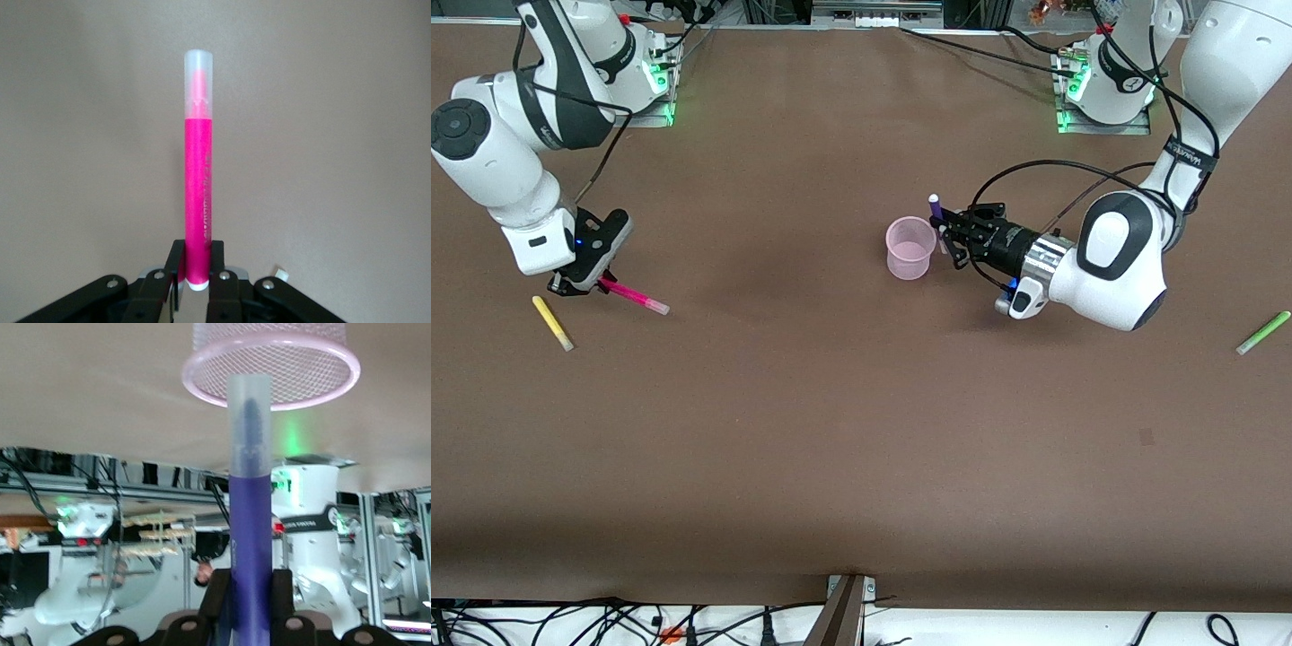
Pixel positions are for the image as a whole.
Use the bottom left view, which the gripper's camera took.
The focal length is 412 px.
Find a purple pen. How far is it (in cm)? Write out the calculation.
Location: (249, 530)
Edges: (231, 530), (271, 530)
Size in pixels = 271 - 231 = 40 px
Actual size ≈ 1.5 cm
Distance = focal length · actual size / size in pixels = 412 · 1.5 / 40 = 15.4 cm
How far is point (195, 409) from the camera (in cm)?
52.9
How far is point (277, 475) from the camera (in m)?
0.862
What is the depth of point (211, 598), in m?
0.136
